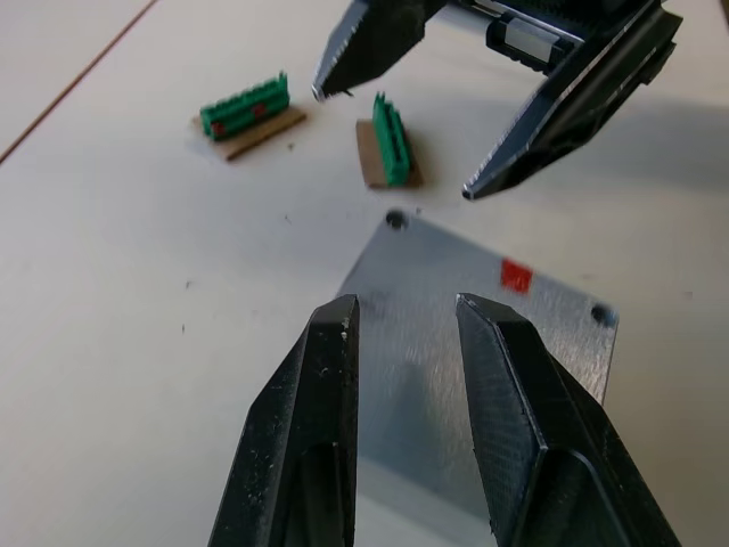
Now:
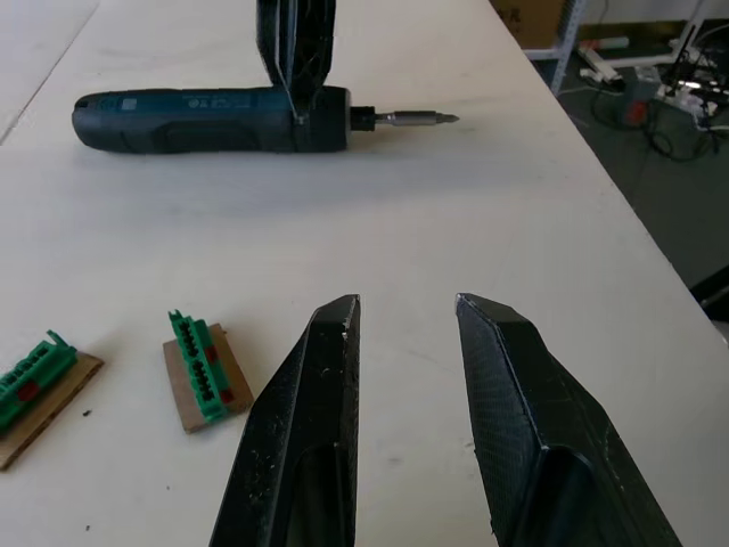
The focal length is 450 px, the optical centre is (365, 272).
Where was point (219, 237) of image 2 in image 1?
[410, 61]
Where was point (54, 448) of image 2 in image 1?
[264, 160]
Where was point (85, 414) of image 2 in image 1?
[290, 146]
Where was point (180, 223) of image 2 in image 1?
hidden
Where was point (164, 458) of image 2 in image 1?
[347, 197]
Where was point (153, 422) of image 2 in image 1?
[341, 171]
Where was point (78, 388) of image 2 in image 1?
[287, 126]
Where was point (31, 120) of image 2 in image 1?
out of view
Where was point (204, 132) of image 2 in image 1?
out of view
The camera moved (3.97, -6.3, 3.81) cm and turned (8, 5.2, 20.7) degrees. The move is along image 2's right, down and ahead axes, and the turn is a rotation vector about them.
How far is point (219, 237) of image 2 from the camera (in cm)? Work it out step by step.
Match in image 1: (410, 61)
Lens distortion: small
Corrected for the turn = (410, 61) rotated by (-8, -5.2, -20.7) degrees = (306, 137)
Shift in y = 137 - 237 = -100 px
Pixels from centre = 137 - 272 = -135 px
Depth = (focal length × move down - pixels from centre × move ahead) / shift = (450 × (-6.3) - (-135) × 3.81) / (-100) = (-2835 - (-514.35)) / (-100) = -2320.65 / (-100) = 23.2 cm
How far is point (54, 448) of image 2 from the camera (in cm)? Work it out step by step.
Match in image 1: (264, 160)
Lens distortion: too large to triangulate
Depth ≈ 15.8 cm
